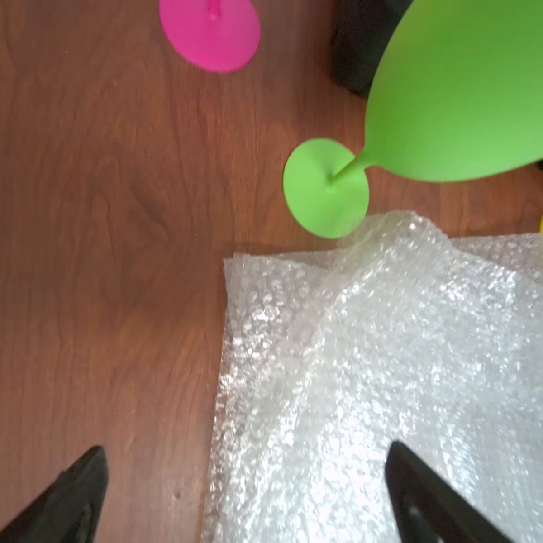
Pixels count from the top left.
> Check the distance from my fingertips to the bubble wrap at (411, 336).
The gap is 18.8 centimeters.
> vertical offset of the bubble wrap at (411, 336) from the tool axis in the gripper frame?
Go 5.7 centimeters down.
